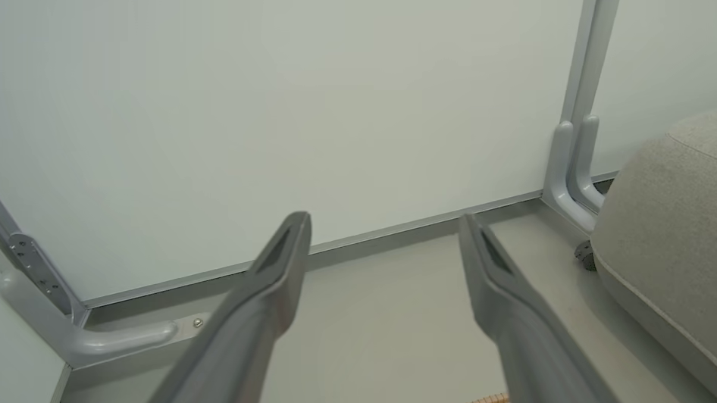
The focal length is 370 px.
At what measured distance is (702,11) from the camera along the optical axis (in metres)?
0.71

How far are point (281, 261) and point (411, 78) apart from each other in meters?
0.61

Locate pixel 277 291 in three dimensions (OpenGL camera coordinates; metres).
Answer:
(-0.019, -0.021, -0.086)

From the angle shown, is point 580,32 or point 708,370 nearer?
point 708,370

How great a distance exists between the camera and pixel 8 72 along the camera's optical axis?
51.4 cm

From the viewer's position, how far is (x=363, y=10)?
0.58 meters

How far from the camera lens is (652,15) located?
0.69 metres

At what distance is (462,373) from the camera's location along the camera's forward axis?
581 mm

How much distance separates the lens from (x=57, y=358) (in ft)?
1.86

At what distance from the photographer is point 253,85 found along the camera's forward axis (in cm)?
60.0

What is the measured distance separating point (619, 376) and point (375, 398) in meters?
0.39

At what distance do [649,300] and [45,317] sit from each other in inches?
35.61

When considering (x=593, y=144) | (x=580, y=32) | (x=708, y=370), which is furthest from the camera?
(x=593, y=144)

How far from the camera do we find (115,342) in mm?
594

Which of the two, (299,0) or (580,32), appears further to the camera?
(580,32)

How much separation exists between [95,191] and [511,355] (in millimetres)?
721

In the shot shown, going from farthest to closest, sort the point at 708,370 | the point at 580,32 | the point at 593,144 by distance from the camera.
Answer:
the point at 593,144
the point at 580,32
the point at 708,370

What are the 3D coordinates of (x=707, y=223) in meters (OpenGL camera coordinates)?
(0.424, -0.025, -0.411)

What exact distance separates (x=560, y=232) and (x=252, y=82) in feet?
2.41

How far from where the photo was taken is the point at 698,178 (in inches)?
16.88

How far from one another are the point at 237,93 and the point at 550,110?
23.74 inches

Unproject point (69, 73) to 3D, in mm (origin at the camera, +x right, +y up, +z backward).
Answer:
(-407, 181, -534)

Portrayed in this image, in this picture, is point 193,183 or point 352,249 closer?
point 193,183
